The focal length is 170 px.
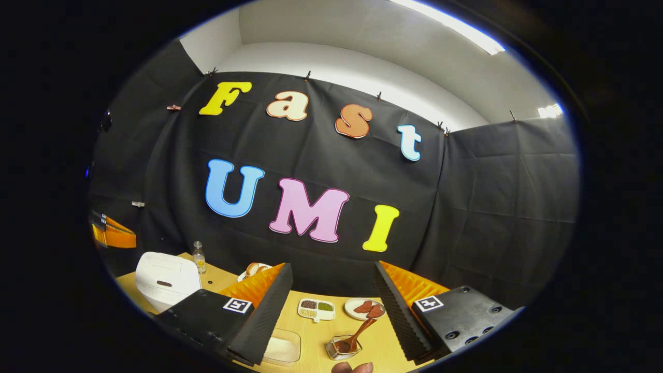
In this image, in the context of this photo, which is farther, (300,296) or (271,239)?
(271,239)

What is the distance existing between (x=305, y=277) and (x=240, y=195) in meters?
0.613

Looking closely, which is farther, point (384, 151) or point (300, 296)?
point (384, 151)

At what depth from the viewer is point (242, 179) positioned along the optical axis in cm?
77.2

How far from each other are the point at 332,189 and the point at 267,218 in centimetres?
37.0

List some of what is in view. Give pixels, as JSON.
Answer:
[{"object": "clear plastic rice box", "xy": [282, 349]}, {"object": "closed white rice cooker", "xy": [166, 280]}, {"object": "small clear bottle", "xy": [197, 256]}, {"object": "wire chopstick holder", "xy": [339, 348]}, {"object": "yellow wooden bench", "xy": [316, 337]}]

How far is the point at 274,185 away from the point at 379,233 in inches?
24.74

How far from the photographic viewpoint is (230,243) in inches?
28.95

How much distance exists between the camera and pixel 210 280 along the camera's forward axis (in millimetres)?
506

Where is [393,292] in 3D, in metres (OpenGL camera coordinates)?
(0.039, -0.074, -0.081)

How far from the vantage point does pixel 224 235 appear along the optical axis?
28.51 inches

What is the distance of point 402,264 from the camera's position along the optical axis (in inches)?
34.86

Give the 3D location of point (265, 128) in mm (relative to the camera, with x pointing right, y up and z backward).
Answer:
(-363, 378, -790)

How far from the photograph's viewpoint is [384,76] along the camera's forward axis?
3.345 feet

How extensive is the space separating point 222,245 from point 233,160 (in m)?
0.528

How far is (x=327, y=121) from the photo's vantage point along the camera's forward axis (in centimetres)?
85.0

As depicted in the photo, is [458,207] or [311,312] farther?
[458,207]

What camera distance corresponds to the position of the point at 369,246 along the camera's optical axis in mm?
848
